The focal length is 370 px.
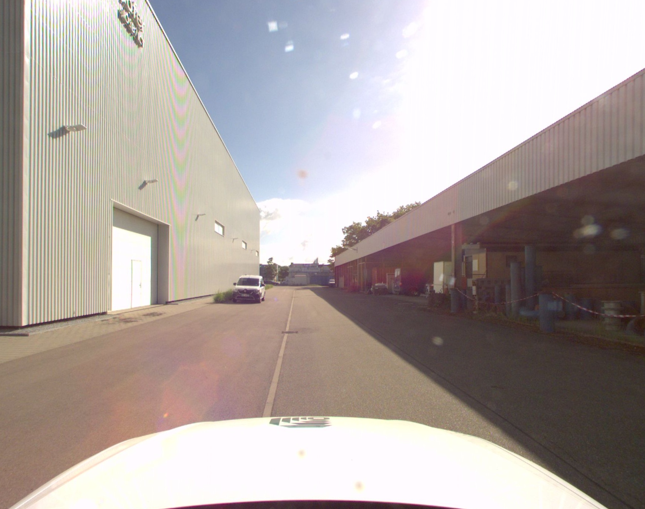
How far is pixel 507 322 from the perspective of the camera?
11927 mm

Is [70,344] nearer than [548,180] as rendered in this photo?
Yes

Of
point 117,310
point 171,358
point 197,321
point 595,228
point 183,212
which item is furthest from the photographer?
point 595,228

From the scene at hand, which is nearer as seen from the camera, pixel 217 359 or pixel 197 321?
pixel 217 359

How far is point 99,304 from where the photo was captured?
41.4 ft

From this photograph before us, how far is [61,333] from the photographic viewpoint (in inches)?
354

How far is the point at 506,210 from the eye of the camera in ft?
71.8

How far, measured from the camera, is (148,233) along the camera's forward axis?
18.7 meters

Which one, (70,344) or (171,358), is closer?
(171,358)

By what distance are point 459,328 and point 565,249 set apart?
1138cm

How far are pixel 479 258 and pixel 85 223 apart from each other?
689 inches

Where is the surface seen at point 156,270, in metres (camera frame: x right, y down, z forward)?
(-9.25, 0.89, 19.76)

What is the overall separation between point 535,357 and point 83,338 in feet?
32.0

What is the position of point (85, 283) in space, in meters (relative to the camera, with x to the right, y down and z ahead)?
(-8.03, 0.96, 11.81)

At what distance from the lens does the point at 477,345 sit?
8.21 meters

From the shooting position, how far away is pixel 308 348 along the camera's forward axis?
8.27 m

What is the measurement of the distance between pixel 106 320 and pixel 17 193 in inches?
187

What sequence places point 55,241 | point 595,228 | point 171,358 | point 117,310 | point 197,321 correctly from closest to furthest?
point 171,358 → point 55,241 → point 197,321 → point 117,310 → point 595,228

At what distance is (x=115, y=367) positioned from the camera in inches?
232

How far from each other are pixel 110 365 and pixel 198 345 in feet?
7.62

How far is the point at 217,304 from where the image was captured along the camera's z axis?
67.9 feet

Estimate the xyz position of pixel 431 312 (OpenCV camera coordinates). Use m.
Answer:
(4.49, 2.43, 15.61)

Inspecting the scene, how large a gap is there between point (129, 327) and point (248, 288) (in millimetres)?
12182
